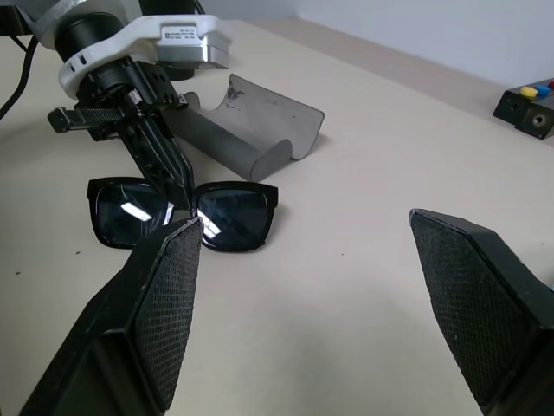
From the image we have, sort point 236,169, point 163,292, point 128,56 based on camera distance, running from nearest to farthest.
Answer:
point 163,292
point 128,56
point 236,169

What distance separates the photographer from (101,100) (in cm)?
23.9

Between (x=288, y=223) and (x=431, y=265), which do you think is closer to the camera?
(x=431, y=265)

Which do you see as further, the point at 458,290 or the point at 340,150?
the point at 340,150

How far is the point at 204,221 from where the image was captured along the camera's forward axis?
0.253m

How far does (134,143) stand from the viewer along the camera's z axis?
0.250 metres

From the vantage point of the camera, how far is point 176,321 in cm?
7.6

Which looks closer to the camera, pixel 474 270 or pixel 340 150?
pixel 474 270

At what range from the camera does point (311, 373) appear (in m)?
0.181

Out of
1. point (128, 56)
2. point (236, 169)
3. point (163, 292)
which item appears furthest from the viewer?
point (236, 169)

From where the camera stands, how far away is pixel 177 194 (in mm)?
257

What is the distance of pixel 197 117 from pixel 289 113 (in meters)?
0.107

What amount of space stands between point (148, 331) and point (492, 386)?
0.219 ft

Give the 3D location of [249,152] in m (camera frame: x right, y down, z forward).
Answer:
(-0.022, -0.050, 0.309)

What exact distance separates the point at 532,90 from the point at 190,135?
0.464 m

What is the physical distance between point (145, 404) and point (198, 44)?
221mm

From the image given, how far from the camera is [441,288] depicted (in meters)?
0.084

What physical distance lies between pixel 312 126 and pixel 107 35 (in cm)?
20.8

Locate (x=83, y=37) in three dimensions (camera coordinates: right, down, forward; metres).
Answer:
(-0.132, -0.118, 0.235)

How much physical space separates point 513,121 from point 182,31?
477 millimetres

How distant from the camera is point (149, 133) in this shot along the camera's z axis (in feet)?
0.814

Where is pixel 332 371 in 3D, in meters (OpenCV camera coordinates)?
(0.031, 0.087, 0.181)

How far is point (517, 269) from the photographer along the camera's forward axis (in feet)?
0.215
